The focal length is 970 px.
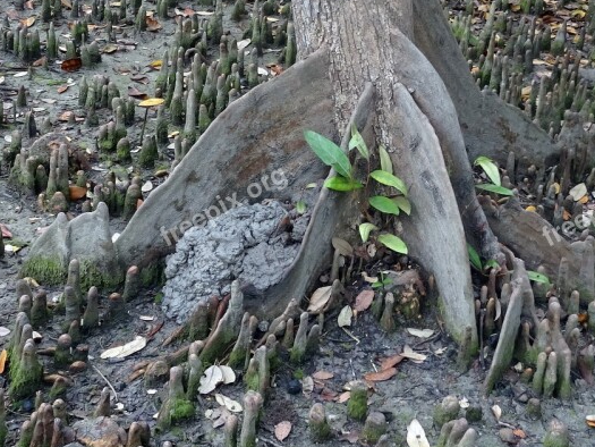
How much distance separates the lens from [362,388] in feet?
12.7

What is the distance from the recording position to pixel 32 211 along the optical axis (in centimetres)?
527

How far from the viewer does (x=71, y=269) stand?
13.8 feet

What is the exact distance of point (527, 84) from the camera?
718 cm

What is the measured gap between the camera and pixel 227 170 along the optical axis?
4.71 meters

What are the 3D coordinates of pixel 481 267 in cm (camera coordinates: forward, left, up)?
(443, -83, -20)

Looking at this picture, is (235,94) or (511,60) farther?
(511,60)

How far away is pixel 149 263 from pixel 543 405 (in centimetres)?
191

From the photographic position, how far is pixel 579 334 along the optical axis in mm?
4361

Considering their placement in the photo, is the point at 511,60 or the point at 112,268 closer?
the point at 112,268

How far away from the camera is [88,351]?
423cm

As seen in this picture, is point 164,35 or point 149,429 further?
point 164,35

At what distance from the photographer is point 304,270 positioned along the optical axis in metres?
4.32

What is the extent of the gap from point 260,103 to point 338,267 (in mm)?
892

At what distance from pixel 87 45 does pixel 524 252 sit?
3833 mm

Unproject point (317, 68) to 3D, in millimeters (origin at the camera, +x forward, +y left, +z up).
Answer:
(4654, -96, 736)

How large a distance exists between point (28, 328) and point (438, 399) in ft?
5.60

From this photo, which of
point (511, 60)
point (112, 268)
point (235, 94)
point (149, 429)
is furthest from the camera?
point (511, 60)

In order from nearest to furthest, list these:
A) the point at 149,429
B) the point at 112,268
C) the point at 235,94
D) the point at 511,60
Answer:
the point at 149,429 < the point at 112,268 < the point at 235,94 < the point at 511,60

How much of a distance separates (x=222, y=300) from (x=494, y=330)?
46.9 inches

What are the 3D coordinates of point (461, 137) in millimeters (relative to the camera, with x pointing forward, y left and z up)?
(4667, -778, 405)

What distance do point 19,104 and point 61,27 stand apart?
1.55 meters

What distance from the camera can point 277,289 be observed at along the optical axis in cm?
427
